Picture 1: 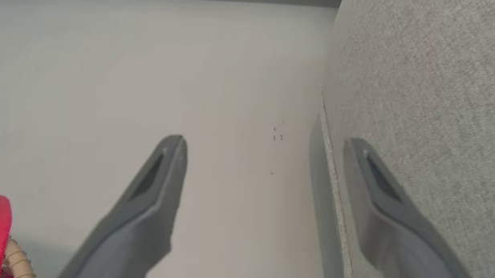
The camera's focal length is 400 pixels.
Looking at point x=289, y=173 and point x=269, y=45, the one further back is point x=269, y=45.
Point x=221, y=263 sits 0.39m from the camera.
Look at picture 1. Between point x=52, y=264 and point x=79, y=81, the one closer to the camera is point x=52, y=264.
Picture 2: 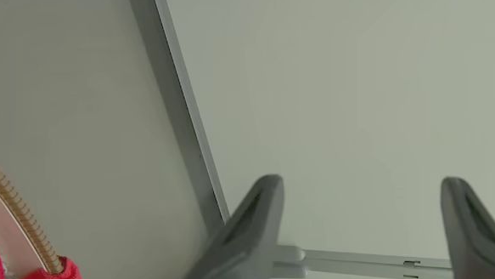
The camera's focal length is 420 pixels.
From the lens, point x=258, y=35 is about 0.69m away.
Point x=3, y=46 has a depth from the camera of 0.57m.
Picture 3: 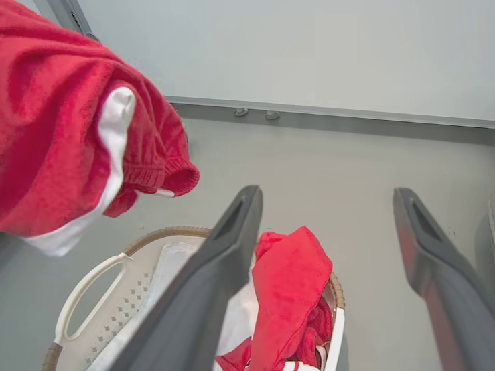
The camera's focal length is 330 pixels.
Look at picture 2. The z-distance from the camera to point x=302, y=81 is 0.71m.
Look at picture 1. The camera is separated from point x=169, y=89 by 0.51m.
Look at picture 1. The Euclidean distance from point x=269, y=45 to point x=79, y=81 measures 0.26m.
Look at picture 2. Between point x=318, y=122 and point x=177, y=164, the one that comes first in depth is point x=318, y=122.
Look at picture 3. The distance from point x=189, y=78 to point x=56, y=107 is 0.67m.
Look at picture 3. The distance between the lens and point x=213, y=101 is 0.84m.
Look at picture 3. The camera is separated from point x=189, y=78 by 0.82m.
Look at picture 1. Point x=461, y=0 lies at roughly 0.17m from the camera.
